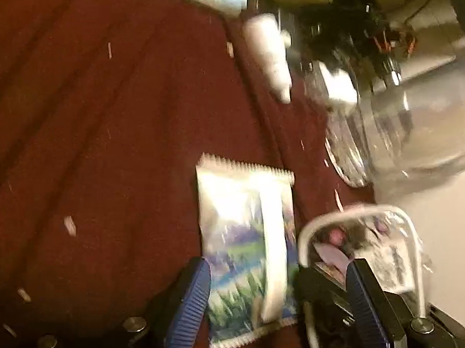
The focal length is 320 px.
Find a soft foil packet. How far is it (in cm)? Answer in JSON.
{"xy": [246, 255], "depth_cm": 17.3}
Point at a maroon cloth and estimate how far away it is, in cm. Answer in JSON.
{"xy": [27, 113], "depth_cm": 9.7}
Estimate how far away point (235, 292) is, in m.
0.16
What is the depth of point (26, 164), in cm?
9.4
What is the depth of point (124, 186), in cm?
13.1
